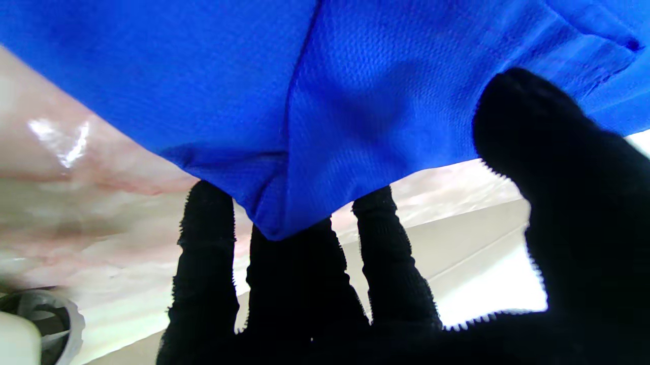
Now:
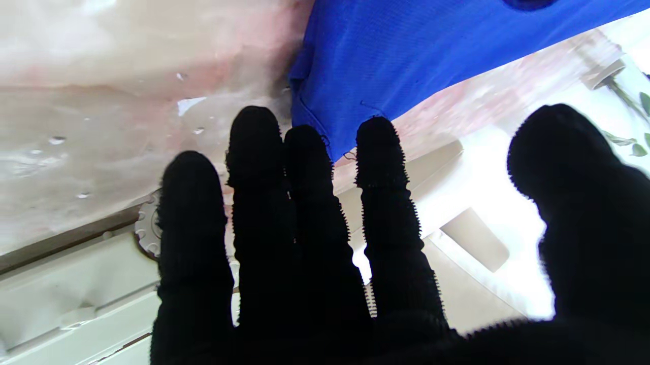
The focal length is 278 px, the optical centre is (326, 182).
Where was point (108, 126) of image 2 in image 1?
out of view
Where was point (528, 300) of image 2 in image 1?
out of view
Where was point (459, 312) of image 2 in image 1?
out of view
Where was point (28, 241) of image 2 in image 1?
out of view
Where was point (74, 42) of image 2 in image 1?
out of view
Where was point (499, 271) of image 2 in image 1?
out of view
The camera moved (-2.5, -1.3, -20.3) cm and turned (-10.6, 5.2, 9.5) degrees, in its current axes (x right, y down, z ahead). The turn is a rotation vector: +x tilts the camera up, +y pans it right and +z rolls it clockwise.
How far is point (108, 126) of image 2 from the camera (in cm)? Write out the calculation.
Same point in image 1: out of view, so can't triangulate
Depth ~ 13.2 cm
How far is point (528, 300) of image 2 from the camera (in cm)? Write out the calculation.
Same point in image 1: out of view, so can't triangulate
Depth ~ 50.6 cm
